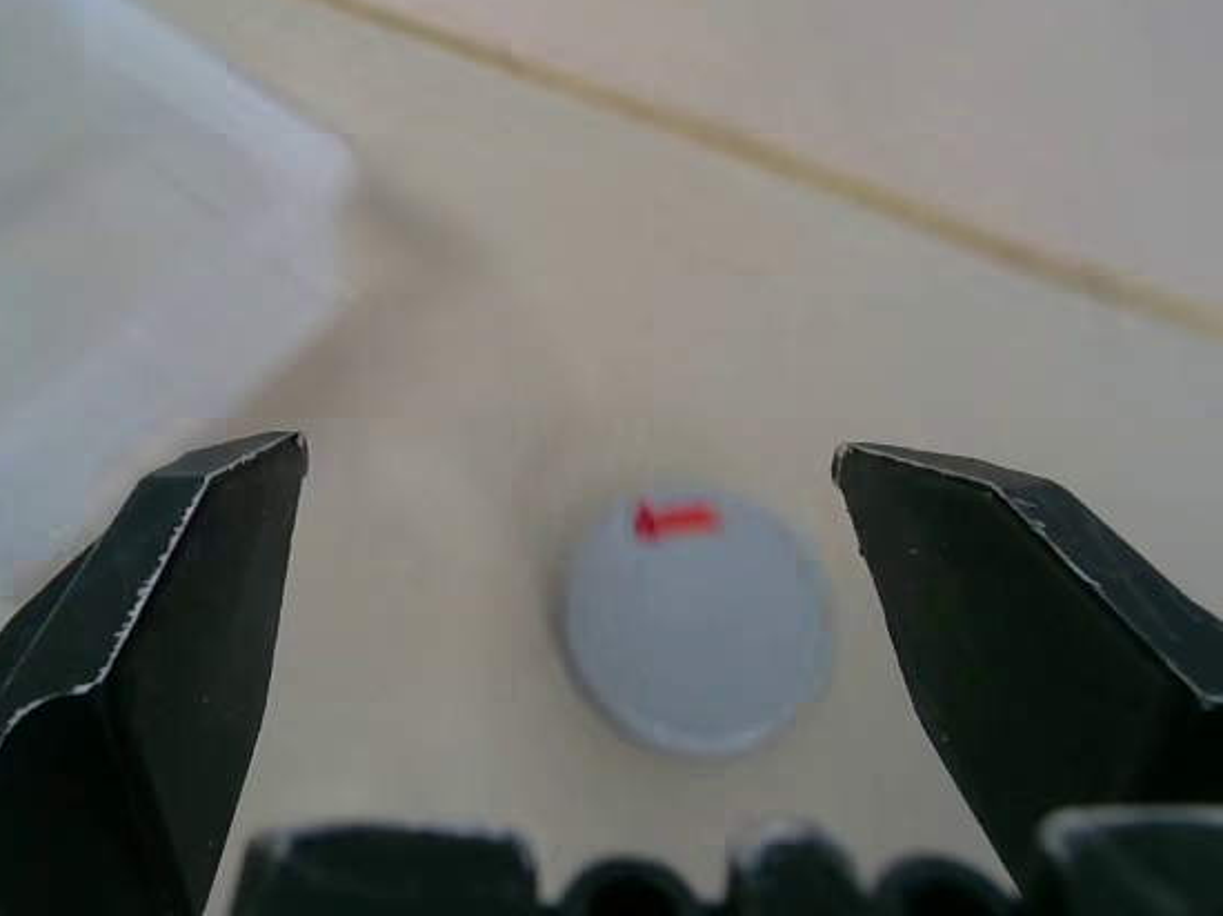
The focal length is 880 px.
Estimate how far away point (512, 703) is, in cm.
15.6
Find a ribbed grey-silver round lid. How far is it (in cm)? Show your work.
Position in the image: (697, 610)
Endpoints: (695, 490), (695, 752)
Size in pixels = 752 − 490 = 262 px
True size ≈ 5.1 cm
Depth = focal length × true size ÷ size in pixels = 880 × 5.1 ÷ 262 = 17.1 cm
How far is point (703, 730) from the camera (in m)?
0.155
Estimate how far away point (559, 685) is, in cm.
15.9
